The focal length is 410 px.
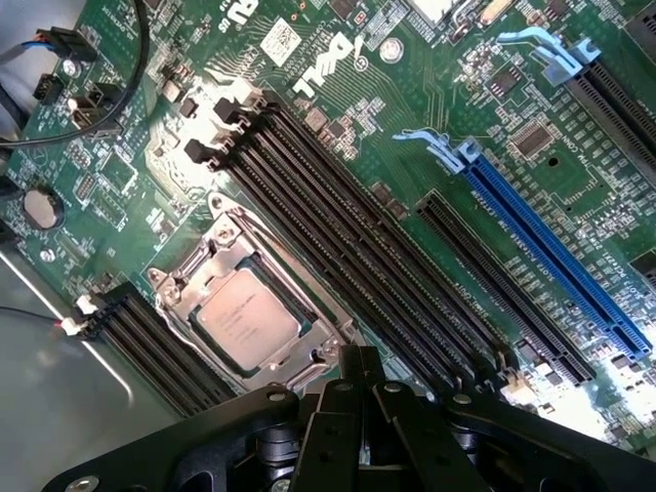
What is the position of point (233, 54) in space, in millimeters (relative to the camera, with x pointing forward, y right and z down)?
(158, -37, -77)

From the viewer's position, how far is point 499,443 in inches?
3.64

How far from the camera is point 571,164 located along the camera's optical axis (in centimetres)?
13.6

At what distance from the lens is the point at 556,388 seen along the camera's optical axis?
162 millimetres

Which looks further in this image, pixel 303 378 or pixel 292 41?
pixel 303 378

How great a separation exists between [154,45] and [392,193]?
116 millimetres

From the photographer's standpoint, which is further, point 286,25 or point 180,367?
point 180,367

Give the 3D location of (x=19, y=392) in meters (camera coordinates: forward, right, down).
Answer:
(0.190, -0.146, 0.067)

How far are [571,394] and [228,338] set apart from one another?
150 mm

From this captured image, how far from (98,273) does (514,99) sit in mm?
213

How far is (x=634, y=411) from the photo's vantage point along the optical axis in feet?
0.51

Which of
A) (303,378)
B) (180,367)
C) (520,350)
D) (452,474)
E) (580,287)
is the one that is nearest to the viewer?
(452,474)

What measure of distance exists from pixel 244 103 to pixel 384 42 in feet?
0.18

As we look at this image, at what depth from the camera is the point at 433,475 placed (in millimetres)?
71

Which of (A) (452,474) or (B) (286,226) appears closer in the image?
(A) (452,474)

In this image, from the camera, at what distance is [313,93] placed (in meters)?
0.15

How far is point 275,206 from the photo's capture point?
16.7 cm

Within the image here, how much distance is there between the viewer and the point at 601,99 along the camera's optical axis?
0.12 meters

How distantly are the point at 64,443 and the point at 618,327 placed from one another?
241mm

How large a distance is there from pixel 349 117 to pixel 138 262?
130 millimetres

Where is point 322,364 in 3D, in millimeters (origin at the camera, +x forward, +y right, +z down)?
(185, -2, 52)

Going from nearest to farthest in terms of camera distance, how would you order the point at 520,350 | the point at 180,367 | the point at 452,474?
the point at 452,474 < the point at 520,350 < the point at 180,367

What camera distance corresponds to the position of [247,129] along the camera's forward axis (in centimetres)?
16.0
